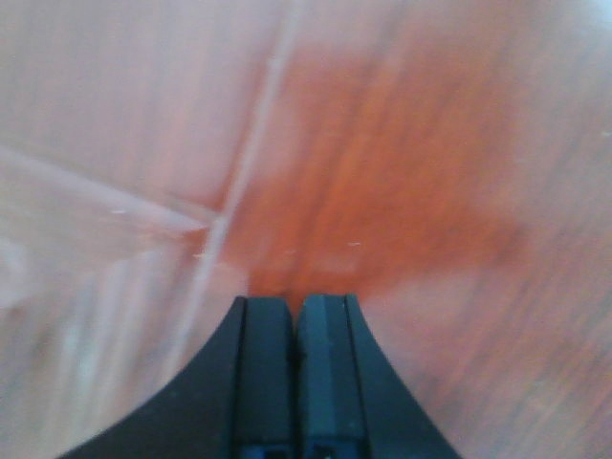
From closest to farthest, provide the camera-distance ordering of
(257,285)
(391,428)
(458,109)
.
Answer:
(391,428)
(458,109)
(257,285)

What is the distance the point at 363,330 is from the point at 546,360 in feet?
0.219

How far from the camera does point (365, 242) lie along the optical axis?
0.131m

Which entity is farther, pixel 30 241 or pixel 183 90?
pixel 30 241

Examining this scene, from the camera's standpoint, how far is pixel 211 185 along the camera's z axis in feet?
0.440

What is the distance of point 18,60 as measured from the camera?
0.133 meters

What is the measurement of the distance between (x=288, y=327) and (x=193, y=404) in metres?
0.033

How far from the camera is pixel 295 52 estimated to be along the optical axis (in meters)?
0.121

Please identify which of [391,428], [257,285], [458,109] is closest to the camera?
[391,428]

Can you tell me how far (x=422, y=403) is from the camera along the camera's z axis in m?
0.140

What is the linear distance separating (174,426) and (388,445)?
3.0 cm

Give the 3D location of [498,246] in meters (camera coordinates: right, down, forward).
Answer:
(0.054, 0.010, 0.127)

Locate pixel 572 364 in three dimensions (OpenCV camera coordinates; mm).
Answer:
(77, 43, 132)

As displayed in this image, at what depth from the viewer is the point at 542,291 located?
12.8 centimetres

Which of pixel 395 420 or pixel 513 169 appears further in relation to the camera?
pixel 513 169

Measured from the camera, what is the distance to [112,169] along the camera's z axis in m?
0.138

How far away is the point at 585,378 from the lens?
132mm

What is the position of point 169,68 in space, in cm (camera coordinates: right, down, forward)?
(-3.3, -3.7, 12.7)

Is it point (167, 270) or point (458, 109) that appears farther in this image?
point (167, 270)

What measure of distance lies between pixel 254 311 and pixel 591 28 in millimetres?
100

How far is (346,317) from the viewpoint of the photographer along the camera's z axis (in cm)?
10.3

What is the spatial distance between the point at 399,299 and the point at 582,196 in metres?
0.053
